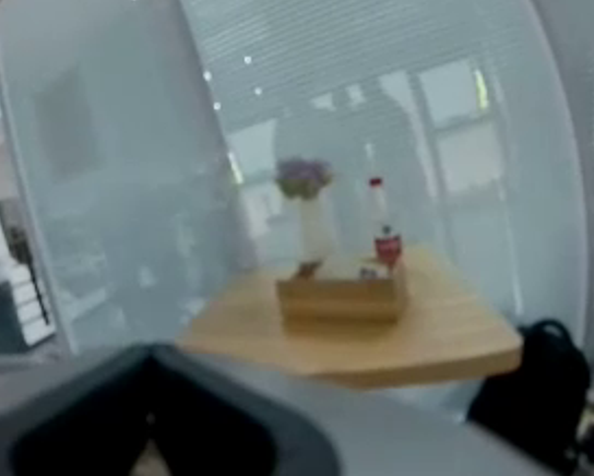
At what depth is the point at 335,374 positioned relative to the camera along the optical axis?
485mm

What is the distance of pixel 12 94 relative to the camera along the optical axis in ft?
3.514

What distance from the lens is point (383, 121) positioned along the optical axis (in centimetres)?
98.1

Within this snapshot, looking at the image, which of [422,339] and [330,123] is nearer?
[422,339]

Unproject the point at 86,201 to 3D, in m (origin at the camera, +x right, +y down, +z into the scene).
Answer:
(-0.852, -0.136, 1.162)

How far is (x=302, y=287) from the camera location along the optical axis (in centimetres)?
65.1

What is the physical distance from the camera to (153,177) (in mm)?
1100

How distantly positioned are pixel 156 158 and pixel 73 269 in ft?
2.287

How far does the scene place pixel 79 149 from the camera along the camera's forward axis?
1106 millimetres

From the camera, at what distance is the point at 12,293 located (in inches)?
47.24

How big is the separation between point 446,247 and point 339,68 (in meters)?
0.604

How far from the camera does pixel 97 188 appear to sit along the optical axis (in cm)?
114.0

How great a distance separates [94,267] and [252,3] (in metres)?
1.214

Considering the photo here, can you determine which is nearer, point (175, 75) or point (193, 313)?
point (175, 75)

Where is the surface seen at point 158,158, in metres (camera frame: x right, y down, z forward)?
(-0.478, -0.284, 1.080)

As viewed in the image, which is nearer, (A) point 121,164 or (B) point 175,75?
(B) point 175,75

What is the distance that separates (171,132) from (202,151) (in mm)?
139

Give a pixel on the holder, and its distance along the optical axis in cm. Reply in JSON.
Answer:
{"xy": [341, 291], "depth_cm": 62.0}
